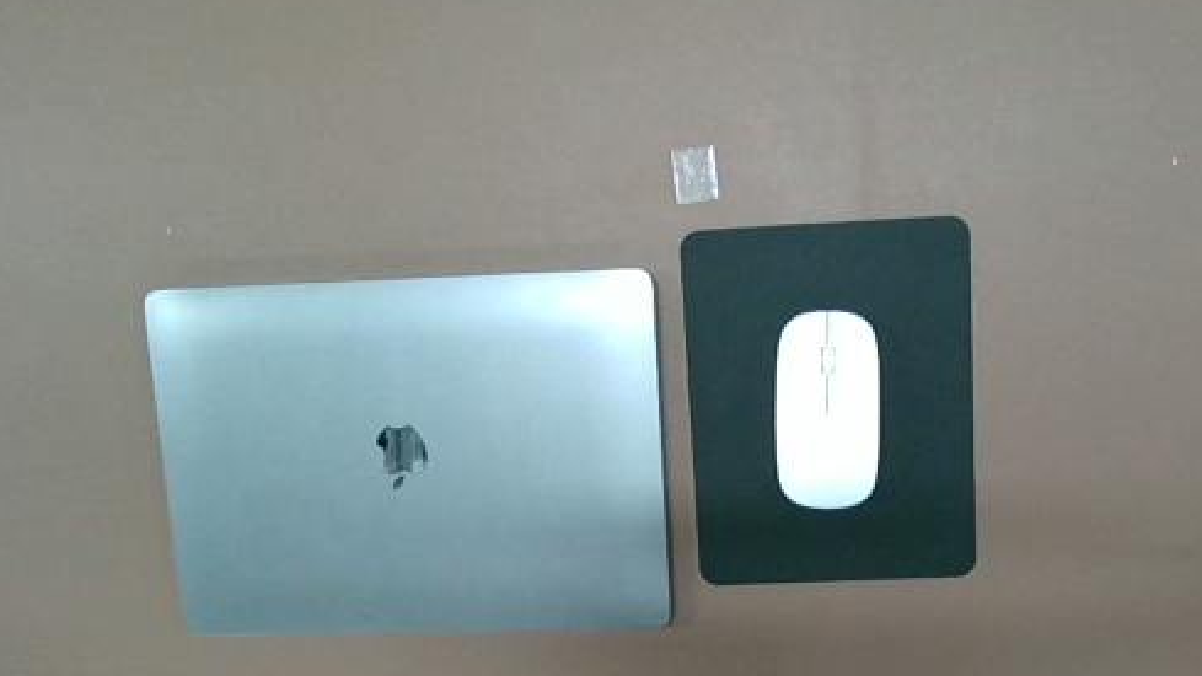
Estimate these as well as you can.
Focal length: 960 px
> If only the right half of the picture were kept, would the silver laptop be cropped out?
yes
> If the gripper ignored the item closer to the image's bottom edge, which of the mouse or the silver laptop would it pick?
the mouse
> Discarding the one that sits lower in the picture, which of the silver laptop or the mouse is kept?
the mouse
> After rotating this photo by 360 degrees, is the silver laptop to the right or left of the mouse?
left
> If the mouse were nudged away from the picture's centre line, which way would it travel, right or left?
right
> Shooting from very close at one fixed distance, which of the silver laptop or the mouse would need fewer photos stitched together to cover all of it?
the mouse
